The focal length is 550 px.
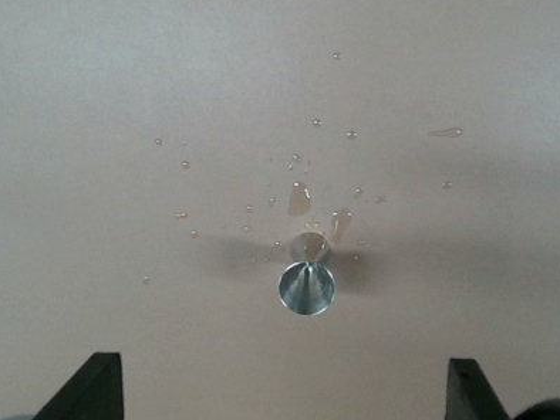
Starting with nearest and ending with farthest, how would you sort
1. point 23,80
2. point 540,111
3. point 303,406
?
point 540,111 → point 23,80 → point 303,406

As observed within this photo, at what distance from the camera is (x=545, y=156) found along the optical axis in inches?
21.29

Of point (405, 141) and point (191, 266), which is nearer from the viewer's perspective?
point (405, 141)

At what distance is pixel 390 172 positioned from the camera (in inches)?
21.94

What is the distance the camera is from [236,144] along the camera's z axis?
1.852 feet

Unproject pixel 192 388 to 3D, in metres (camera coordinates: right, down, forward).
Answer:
(-0.095, 0.195, 0.624)

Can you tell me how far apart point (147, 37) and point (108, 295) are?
27.5 centimetres

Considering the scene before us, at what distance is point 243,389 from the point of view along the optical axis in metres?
0.619

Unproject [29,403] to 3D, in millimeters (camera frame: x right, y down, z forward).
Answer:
(-278, 215, 645)

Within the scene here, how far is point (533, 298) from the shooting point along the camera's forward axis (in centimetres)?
57.2

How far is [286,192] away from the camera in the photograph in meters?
0.570

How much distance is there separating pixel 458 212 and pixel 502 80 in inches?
5.54

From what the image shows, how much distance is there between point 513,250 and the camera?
563 millimetres

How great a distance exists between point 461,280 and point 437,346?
78 millimetres

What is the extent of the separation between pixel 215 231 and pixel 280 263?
7.6cm

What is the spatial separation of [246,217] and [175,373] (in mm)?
193

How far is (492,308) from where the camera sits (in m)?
0.578

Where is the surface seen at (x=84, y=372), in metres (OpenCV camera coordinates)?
(-0.051, 0.043, 0.152)

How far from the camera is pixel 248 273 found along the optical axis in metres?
0.592

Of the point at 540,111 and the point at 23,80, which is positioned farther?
the point at 23,80

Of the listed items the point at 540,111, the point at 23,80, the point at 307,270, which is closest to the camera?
the point at 307,270

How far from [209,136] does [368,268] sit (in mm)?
215

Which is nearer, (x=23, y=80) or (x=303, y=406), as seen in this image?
(x=23, y=80)
